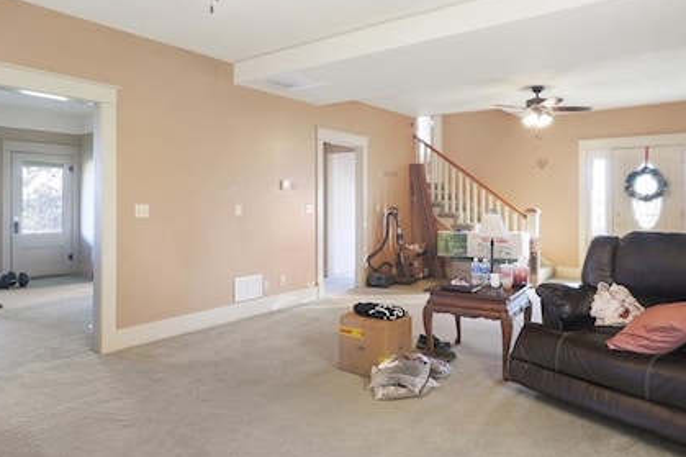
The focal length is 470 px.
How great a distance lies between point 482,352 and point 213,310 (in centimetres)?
267

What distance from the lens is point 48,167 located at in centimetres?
821

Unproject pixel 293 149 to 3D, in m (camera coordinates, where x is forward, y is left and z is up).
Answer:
(5.69, 0.56, 0.95)

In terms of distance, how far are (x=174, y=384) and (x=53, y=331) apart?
2132mm

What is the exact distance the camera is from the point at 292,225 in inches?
226

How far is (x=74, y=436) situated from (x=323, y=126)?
424cm

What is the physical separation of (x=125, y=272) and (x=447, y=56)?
3309mm

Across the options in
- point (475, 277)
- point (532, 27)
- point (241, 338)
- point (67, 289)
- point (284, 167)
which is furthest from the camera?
point (67, 289)

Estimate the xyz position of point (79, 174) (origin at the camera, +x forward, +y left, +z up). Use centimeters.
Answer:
(850, 438, 95)

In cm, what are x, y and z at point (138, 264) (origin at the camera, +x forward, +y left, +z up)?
(439, 176, -30)

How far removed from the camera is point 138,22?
13.0ft

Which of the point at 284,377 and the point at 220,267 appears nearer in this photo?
the point at 284,377

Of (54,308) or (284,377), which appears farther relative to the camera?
(54,308)

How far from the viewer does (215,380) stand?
3454mm

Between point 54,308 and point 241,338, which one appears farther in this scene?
point 54,308

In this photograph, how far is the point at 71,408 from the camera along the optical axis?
311cm

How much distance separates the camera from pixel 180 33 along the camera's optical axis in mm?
4191

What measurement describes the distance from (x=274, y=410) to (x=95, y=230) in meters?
2.31

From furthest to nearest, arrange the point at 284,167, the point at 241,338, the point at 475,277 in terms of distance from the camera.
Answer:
the point at 284,167 → the point at 241,338 → the point at 475,277

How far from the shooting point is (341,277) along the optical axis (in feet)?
25.3

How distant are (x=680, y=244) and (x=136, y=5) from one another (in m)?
4.20

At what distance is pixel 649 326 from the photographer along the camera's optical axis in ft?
7.72

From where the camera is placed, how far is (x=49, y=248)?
8.20 meters
